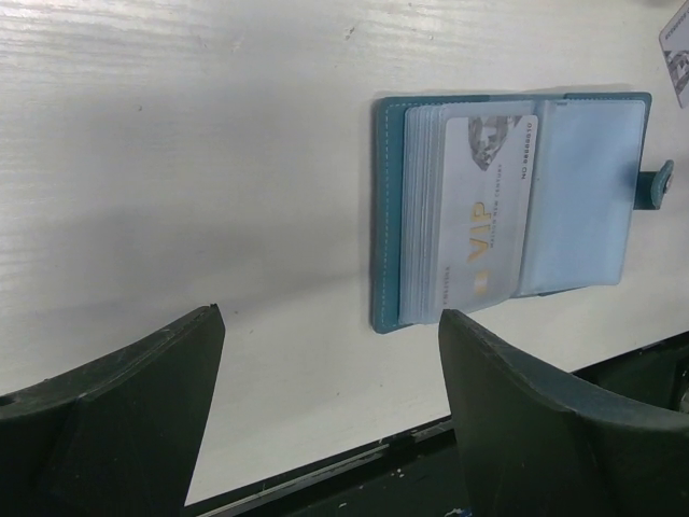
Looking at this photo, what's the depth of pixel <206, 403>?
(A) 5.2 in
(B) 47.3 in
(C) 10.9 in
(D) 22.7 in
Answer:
(A) 5.2 in
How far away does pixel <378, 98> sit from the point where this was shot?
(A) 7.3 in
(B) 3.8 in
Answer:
(A) 7.3 in
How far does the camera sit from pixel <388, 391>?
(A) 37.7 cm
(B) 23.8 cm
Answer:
(B) 23.8 cm
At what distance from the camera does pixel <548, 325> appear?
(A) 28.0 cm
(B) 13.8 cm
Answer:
(A) 28.0 cm
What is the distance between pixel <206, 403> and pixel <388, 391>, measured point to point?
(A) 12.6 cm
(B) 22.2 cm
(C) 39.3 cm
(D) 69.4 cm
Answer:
(A) 12.6 cm
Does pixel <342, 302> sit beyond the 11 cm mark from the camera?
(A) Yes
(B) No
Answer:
(A) Yes
